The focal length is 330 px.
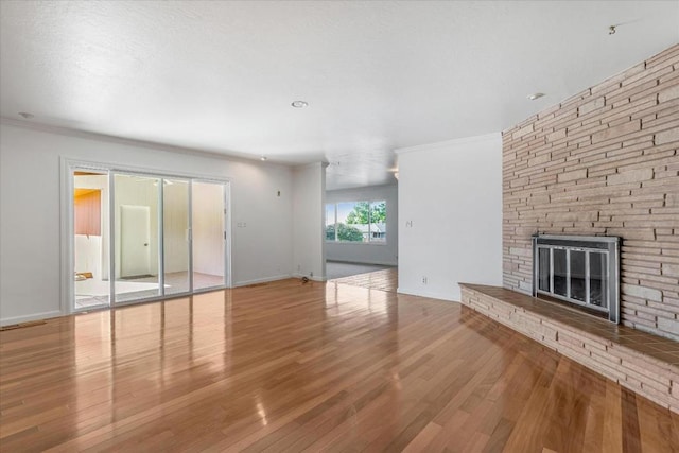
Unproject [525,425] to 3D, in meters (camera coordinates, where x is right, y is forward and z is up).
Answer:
(1.09, 1.95, -1.17)

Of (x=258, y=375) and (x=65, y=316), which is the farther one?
(x=65, y=316)

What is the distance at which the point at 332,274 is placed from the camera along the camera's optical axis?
8.26 metres

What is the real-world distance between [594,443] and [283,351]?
2.32 m

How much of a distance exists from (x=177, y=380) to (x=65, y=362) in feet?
4.00

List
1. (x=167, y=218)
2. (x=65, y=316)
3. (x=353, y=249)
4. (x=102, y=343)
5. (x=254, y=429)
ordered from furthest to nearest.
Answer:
(x=353, y=249)
(x=167, y=218)
(x=65, y=316)
(x=102, y=343)
(x=254, y=429)

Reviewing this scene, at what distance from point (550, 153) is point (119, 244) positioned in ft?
20.1

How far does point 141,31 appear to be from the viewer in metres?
2.22

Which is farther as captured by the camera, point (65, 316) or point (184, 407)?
point (65, 316)

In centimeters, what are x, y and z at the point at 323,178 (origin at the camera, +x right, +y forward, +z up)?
(-35, 708, 102)

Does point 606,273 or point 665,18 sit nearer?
point 665,18

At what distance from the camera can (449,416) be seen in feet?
6.72

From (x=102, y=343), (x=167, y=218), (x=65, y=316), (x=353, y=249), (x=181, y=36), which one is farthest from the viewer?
(x=353, y=249)

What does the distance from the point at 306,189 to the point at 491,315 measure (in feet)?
15.1

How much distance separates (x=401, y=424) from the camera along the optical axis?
196 centimetres

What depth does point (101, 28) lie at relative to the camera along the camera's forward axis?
2186mm

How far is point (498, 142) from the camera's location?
473cm

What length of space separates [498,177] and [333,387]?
12.3 feet

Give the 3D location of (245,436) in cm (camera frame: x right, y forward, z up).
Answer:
(-52, 186, -117)

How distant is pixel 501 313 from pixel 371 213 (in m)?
6.97

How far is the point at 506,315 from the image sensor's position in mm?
3832

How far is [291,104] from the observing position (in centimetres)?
360

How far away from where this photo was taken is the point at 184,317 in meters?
4.33
